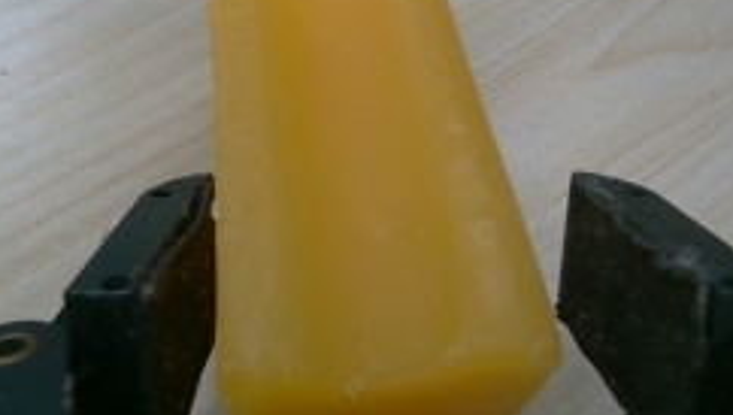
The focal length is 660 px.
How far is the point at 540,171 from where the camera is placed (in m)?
0.157

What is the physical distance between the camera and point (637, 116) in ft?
0.554

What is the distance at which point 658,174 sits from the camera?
15.9cm

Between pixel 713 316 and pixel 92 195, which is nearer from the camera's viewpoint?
pixel 713 316

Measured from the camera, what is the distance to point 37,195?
0.478ft

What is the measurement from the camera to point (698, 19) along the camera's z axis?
191mm

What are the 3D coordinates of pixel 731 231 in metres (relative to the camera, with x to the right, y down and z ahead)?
(0.082, 0.005, 0.151)

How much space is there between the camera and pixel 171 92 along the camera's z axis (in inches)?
6.48

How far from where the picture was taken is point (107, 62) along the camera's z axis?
0.169m

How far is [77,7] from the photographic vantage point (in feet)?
0.590

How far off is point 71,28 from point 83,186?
54 millimetres

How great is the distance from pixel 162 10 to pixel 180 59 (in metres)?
0.021

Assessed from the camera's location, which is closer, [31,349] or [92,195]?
[31,349]

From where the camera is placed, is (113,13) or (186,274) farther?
(113,13)

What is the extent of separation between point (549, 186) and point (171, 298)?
10.5 centimetres

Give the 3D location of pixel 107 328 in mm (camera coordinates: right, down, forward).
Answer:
(-27, 13, 68)

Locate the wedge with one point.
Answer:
[364, 159]

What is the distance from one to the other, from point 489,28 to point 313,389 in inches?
5.47
